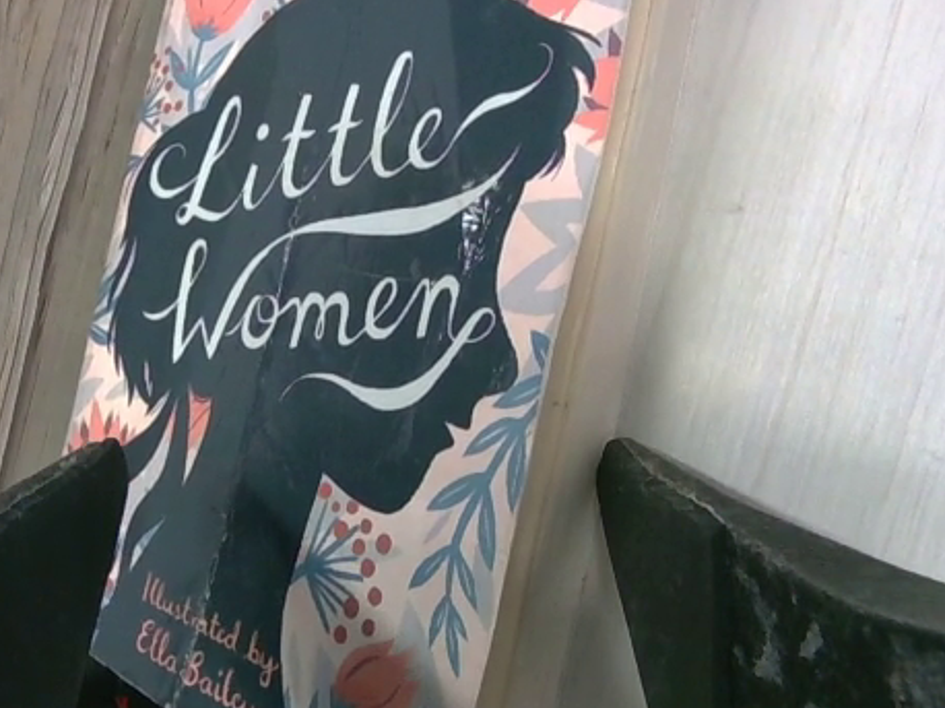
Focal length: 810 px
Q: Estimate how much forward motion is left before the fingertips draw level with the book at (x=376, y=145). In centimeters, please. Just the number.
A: 5.0
